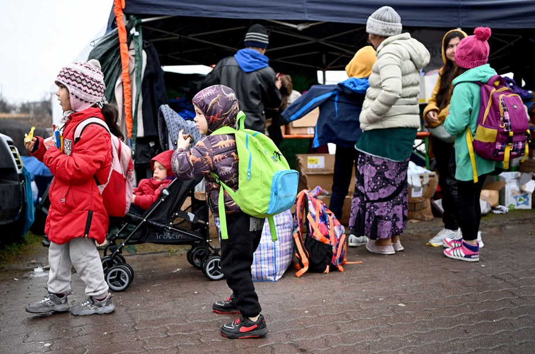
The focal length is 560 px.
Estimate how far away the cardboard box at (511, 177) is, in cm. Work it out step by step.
Opposite edges: (499, 176), (520, 176)
Actual span ≈ 30.5 cm
Apparent span = 520 − 499 = 21 px
Distance = focal length × actual span ÷ apparent span = 560 × 30.5 ÷ 21 = 813.3 cm
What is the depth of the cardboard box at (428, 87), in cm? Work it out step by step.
Opposite edges: (429, 74), (426, 103)
Actual span ≈ 37.1 cm
Apparent span = √((429 − 426)² + (103 − 74)²) = 29 px
Distance = focal length × actual span ÷ apparent span = 560 × 37.1 ÷ 29 = 716.4 cm
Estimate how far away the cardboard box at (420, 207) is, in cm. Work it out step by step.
Opposite edges: (407, 216), (433, 216)
Actual span ≈ 32.5 cm
Apparent span = 433 − 407 = 26 px
Distance = focal length × actual span ÷ apparent span = 560 × 32.5 ÷ 26 = 700.0 cm
